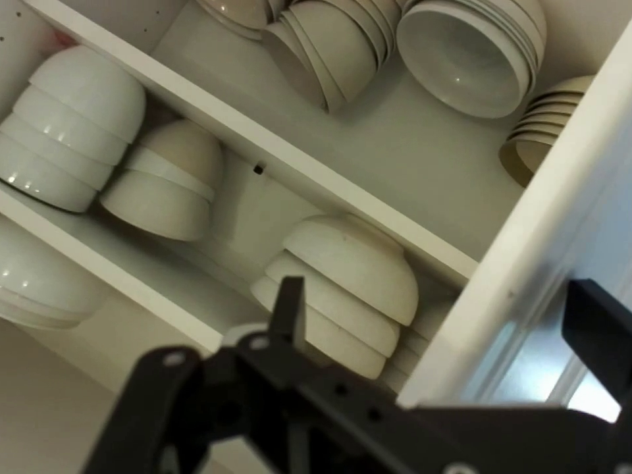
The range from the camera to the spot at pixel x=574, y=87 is 57 cm.
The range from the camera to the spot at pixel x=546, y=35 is 55 cm.
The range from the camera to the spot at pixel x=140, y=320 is 74 cm.
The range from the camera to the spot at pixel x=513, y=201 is 73 cm.
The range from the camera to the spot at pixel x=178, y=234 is 62 cm.
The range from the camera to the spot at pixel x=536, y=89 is 69 cm.
